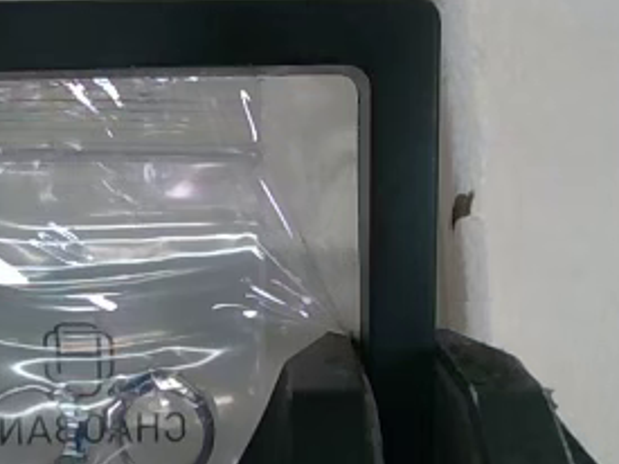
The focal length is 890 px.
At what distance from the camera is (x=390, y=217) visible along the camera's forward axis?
8.9 cm

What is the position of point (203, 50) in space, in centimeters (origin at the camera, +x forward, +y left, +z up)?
(8.8, 1.0, 1.8)

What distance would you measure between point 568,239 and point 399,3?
65 mm

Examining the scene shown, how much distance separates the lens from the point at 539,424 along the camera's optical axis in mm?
74

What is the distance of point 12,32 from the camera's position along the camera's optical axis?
3.43 inches

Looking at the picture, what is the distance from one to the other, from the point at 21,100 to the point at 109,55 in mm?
15

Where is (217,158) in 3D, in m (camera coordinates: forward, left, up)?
(0.098, 0.010, 0.008)

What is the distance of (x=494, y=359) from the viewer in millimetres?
87

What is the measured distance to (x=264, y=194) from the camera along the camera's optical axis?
99mm

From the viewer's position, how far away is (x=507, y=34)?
14.6 cm

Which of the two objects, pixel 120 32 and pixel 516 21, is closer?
pixel 120 32

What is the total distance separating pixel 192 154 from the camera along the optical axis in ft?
0.32

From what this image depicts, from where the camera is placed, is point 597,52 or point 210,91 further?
point 597,52

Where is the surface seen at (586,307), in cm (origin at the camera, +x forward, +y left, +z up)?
(13.6, -4.2, -1.2)

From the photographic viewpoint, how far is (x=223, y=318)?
0.10 meters

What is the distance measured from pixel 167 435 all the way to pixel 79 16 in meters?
0.04

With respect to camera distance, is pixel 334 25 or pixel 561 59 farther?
pixel 561 59

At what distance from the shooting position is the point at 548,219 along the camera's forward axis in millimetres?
139

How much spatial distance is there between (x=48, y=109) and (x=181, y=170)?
1.6 cm

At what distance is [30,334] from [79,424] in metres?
0.01

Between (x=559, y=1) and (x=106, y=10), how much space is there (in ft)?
0.28
